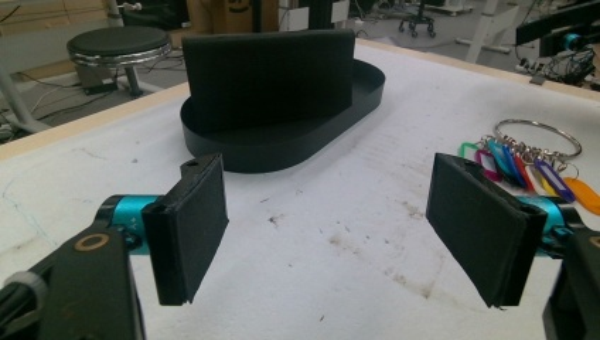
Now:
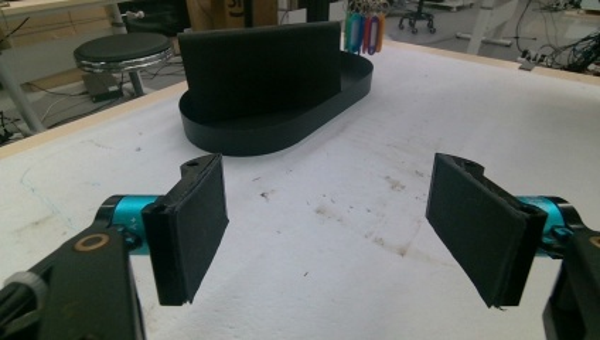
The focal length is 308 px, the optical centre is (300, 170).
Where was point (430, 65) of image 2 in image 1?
[441, 76]
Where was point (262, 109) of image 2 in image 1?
[268, 120]
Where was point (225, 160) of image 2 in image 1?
[229, 176]
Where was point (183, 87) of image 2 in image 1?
[184, 91]
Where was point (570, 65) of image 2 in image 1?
[568, 75]
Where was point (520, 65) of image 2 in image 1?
[530, 79]
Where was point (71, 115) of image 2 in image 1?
[63, 107]
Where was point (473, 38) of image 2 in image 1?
[473, 45]
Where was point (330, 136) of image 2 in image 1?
[341, 153]
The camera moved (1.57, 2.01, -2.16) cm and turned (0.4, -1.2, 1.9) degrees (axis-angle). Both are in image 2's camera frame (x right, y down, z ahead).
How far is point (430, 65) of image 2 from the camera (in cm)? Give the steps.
Match in image 1: (441, 76)
Lens distortion: small
Corrected for the turn = (441, 76) rotated by (-0.4, 1.2, -1.9) degrees = (445, 73)
Parallax in x = 445 - 430 = 15 px
Pixels from centre = 445 - 300 = 145 px
Depth = (focal length * move right - pixels from centre * move ahead) / parallax = (308 * 1.57 - 145 * (-2.16)) / 15 = (483.56 - (-313.2)) / 15 = 796.76 / 15 = 53.1 cm
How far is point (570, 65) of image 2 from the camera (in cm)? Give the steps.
Match in image 1: (568, 75)
Lens distortion: small
Corrected for the turn = (568, 75) rotated by (-0.4, 1.2, -1.9) degrees = (576, 67)
Parallax in x = 576 - 570 = 6 px, too small to triangulate
Estimated depth: about 221.4 cm
